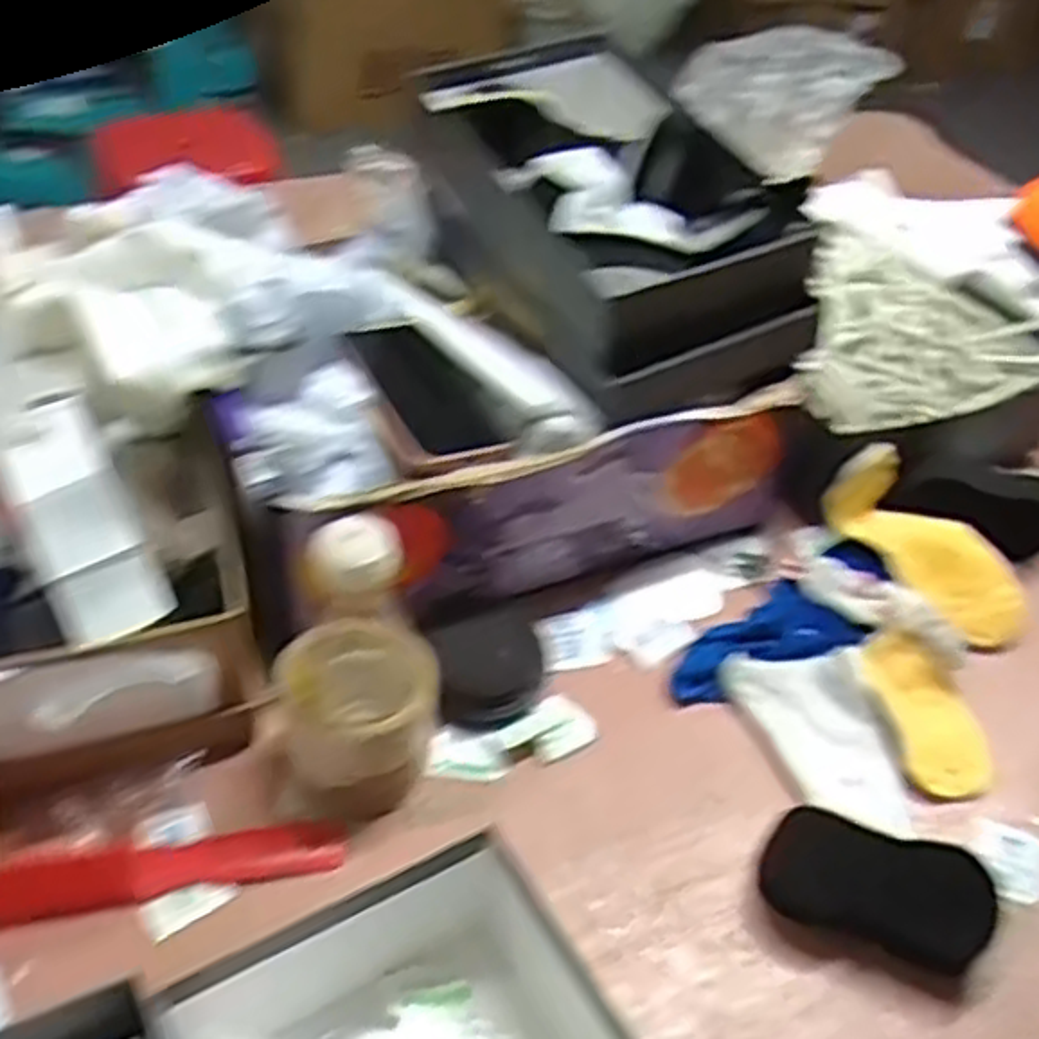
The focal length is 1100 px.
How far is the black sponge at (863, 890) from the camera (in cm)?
61.9
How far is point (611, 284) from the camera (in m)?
0.754
